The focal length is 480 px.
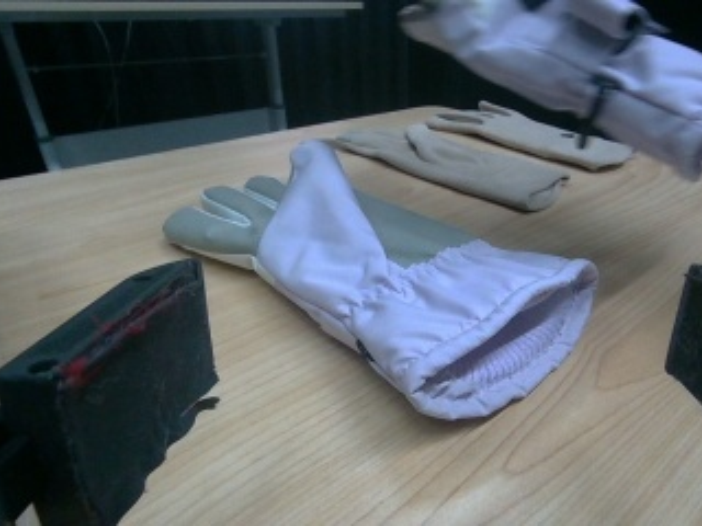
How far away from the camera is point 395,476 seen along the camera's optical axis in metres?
0.15

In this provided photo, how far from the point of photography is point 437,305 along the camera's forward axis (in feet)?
0.60

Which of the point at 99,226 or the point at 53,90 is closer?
the point at 99,226

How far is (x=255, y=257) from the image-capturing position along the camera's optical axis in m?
0.25

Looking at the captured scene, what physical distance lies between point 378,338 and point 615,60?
0.531 ft

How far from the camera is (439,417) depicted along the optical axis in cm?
16.0

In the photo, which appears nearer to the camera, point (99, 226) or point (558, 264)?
point (558, 264)

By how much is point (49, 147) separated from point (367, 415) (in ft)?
4.67

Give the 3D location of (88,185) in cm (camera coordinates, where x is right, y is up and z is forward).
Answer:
(-22.4, 6.7, 43.1)

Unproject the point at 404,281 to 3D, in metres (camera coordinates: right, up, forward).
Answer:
(0.023, -0.008, 0.203)

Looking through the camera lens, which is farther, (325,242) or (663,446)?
(325,242)

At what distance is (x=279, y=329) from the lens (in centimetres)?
22.8

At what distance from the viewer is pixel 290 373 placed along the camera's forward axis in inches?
7.85

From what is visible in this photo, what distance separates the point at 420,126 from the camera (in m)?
0.49

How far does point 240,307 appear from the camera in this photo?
246mm

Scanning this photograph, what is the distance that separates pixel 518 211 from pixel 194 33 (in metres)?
1.39

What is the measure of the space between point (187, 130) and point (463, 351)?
1.36 meters

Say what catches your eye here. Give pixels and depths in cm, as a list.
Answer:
- held glove [589, 55]: 20.4 cm
